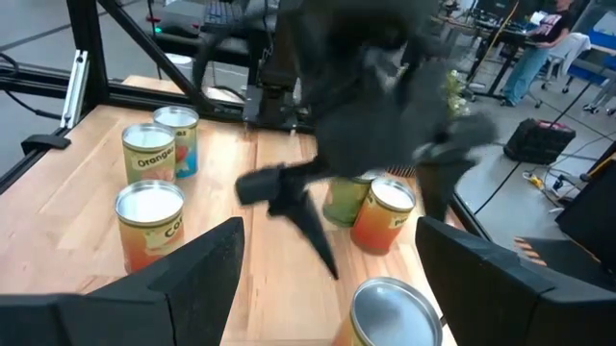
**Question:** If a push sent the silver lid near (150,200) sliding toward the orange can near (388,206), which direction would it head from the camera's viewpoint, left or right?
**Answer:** right

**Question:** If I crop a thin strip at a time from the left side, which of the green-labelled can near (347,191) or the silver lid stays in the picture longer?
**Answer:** the green-labelled can

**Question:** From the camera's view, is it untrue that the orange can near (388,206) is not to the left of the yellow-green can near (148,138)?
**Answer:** no

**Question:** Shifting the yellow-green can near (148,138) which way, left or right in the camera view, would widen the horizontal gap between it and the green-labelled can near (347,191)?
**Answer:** left

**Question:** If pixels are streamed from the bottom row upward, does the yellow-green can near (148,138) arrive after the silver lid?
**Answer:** yes

